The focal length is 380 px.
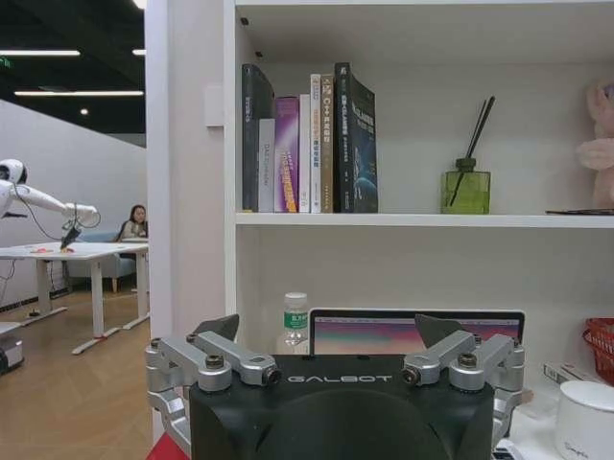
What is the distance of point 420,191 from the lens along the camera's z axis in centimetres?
83.6

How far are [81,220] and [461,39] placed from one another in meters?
3.017

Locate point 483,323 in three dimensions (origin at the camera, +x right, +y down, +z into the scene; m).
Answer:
(0.244, 0.122, 0.526)

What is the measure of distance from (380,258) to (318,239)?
0.146 m

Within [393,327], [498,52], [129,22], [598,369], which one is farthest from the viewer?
[129,22]

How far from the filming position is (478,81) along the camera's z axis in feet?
2.662

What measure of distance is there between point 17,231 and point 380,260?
450.5 cm

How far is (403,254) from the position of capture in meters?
0.847

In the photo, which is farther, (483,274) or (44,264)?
(44,264)

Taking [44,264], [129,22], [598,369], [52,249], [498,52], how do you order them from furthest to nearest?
[129,22], [44,264], [52,249], [598,369], [498,52]

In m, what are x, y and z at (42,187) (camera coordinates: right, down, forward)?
(-2.922, -0.538, 4.129)

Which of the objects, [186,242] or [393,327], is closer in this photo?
[393,327]

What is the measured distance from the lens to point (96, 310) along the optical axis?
9.876 feet

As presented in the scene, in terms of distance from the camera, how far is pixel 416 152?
830 mm

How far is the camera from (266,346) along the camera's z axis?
88.3 centimetres

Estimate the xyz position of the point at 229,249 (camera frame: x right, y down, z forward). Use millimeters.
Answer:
(-125, 22, 605)

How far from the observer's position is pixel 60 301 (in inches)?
173.57

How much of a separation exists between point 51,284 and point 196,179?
4.790m

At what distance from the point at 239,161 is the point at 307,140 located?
124 mm

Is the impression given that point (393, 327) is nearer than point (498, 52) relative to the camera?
Yes

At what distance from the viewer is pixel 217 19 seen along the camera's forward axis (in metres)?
0.839

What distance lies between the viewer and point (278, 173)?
0.678 meters

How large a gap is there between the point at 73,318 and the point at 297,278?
3797 mm
